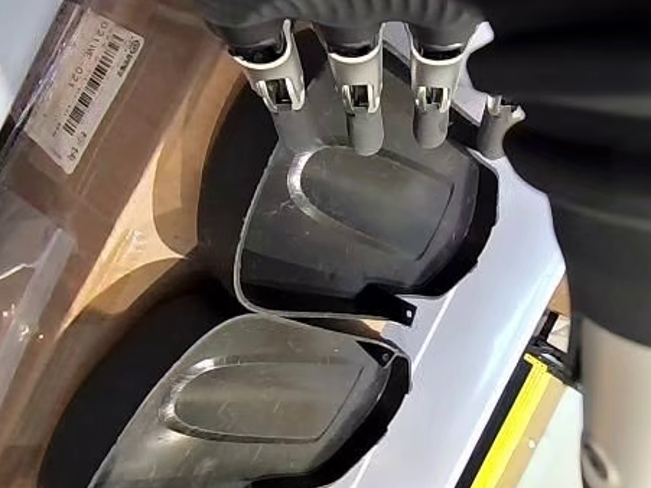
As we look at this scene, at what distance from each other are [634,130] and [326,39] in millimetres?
105

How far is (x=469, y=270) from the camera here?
0.472 m

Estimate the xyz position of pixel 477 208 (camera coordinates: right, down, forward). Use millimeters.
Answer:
(155, -36, 446)

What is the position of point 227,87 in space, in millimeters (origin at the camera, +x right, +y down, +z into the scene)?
(-50, -82, 247)

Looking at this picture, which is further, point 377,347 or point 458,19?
point 377,347

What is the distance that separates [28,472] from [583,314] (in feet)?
1.028

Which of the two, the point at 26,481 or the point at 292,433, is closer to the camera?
the point at 26,481

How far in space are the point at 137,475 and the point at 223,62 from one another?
0.824 ft

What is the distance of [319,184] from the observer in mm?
315

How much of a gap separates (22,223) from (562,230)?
305mm

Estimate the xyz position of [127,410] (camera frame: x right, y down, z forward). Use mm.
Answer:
(-94, 80, 235)

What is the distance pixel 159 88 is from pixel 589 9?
24.2 centimetres

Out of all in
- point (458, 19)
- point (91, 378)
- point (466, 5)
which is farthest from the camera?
point (91, 378)

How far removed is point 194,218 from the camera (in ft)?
0.875

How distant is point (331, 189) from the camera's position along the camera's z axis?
0.323 m

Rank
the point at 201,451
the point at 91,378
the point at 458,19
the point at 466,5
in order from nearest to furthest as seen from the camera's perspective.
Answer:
the point at 466,5
the point at 458,19
the point at 91,378
the point at 201,451

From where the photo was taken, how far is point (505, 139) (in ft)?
0.225

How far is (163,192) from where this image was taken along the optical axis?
0.832 ft

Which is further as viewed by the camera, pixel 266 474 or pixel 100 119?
pixel 266 474

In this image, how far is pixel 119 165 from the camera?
255mm

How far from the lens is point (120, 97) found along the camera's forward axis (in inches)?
10.52

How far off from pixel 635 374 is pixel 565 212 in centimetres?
2.4

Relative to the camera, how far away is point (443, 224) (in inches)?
16.82
